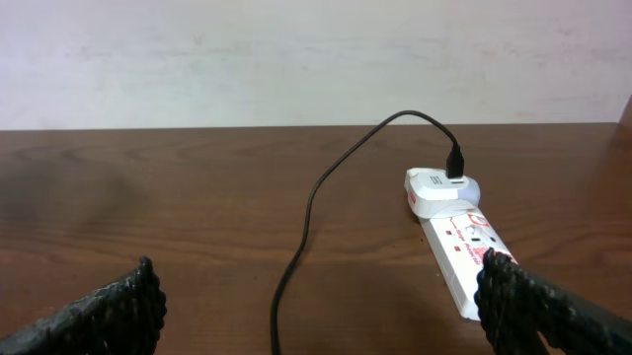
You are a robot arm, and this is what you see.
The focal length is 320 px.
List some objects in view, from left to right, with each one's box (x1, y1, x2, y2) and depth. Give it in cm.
1. black cable: [271, 110, 463, 355], 33.5 cm
2. white plug adapter: [405, 168, 481, 219], 32.6 cm
3. white power strip: [420, 208, 514, 320], 29.8 cm

